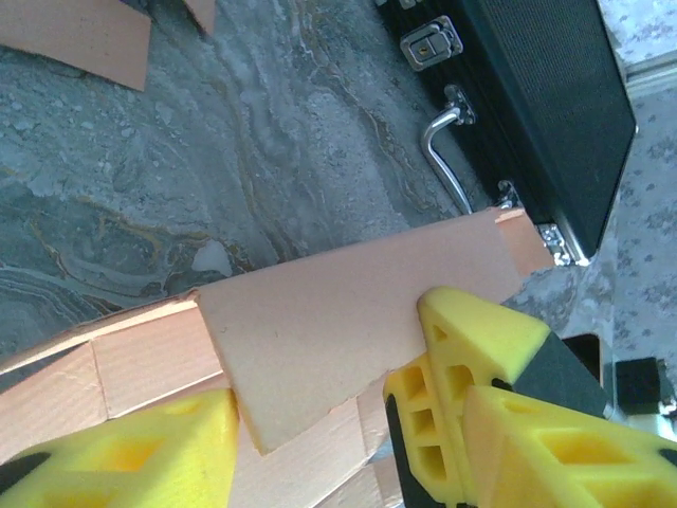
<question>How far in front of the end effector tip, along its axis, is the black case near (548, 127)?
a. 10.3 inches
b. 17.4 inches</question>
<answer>a. 10.3 inches</answer>
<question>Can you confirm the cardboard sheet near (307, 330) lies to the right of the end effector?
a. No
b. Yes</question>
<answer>a. No</answer>
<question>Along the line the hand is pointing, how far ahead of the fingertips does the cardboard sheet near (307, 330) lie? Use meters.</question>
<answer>0.017 meters</answer>
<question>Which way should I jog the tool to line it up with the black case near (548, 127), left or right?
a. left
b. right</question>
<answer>b. right</answer>
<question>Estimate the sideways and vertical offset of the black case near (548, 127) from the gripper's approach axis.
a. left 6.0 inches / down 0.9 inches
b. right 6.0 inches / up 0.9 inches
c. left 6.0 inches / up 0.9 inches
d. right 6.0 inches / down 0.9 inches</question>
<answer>b. right 6.0 inches / up 0.9 inches</answer>
